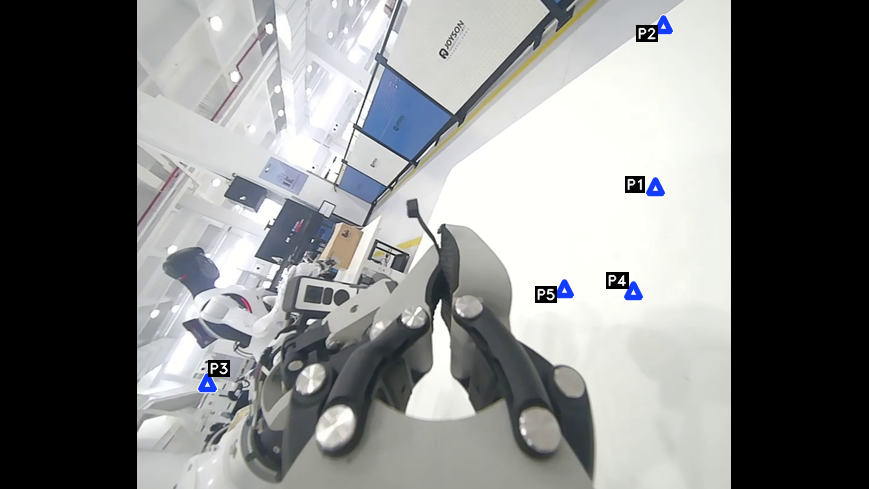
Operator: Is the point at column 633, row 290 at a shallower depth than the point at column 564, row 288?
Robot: yes
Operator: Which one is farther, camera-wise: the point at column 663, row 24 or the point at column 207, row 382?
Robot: the point at column 207, row 382
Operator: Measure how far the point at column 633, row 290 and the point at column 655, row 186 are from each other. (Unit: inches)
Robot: approx. 3.7 in
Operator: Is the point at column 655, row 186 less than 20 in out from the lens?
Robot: yes
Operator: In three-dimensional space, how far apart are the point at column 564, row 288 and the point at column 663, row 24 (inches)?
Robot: approx. 12.1 in
